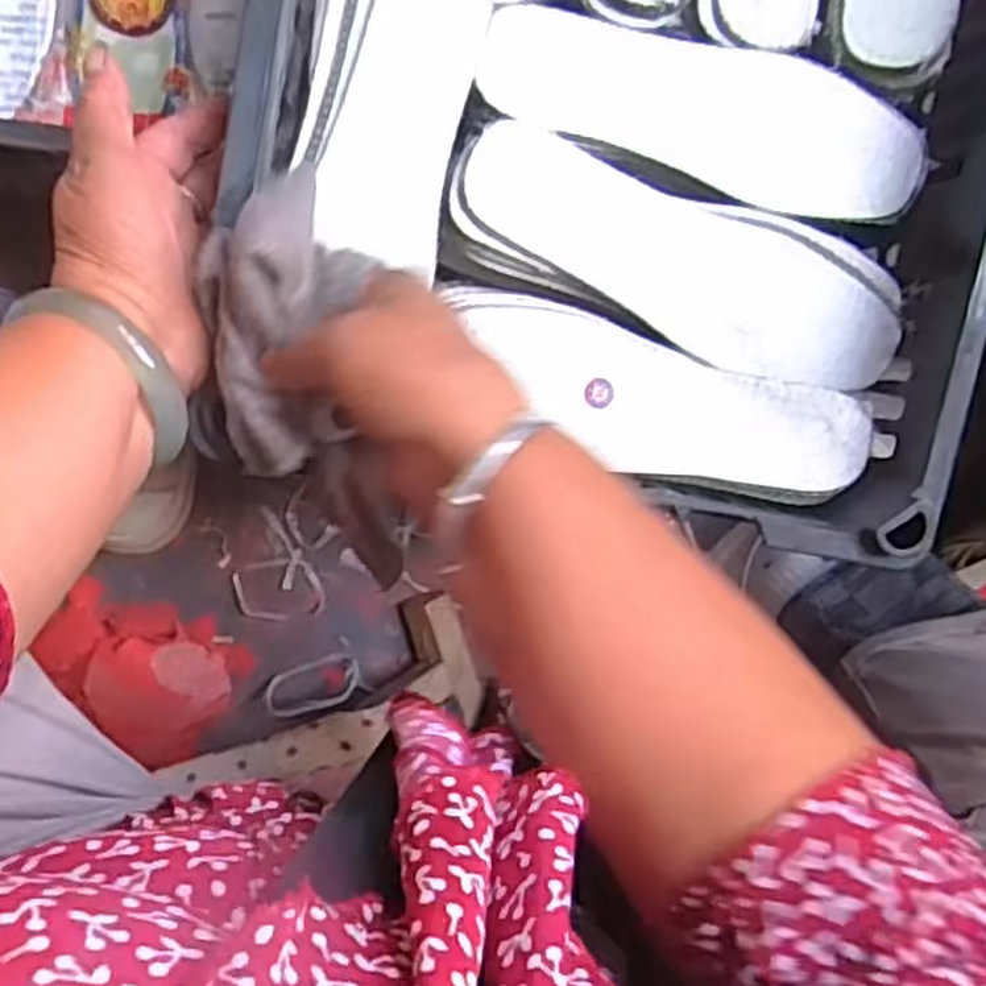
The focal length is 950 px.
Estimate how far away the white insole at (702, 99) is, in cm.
46.3
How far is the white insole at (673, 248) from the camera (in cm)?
47.0
